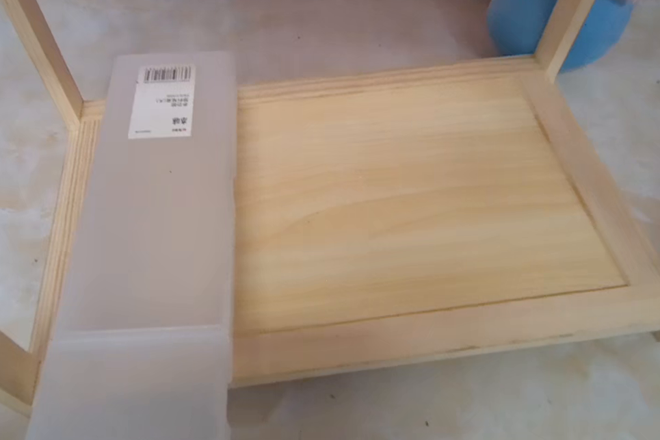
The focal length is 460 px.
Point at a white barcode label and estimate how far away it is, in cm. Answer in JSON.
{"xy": [165, 83], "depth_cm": 25.6}
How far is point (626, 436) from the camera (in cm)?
20.9
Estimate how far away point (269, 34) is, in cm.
36.6
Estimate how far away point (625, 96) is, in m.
0.314
